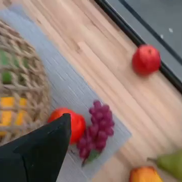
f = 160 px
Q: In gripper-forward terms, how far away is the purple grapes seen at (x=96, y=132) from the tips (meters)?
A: 0.193 m or so.
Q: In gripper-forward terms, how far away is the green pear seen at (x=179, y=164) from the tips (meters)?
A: 0.169 m or so.
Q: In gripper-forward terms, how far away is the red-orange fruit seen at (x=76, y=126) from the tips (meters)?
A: 0.179 m or so.
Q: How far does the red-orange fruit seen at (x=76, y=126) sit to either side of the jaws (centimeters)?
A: It's 8.4 cm left.
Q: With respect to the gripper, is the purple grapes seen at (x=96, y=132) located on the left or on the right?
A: Left for the purple grapes seen at (x=96, y=132).
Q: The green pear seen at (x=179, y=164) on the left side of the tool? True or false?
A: False.
